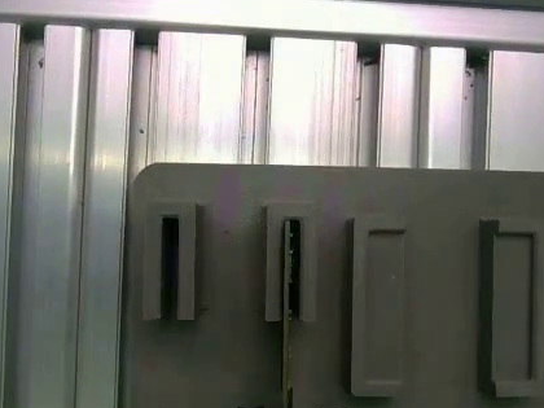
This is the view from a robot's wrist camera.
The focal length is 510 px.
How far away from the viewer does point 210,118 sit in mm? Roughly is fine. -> 184
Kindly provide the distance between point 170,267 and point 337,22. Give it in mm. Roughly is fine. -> 105
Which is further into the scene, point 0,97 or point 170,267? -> point 0,97
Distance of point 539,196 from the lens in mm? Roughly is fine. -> 179
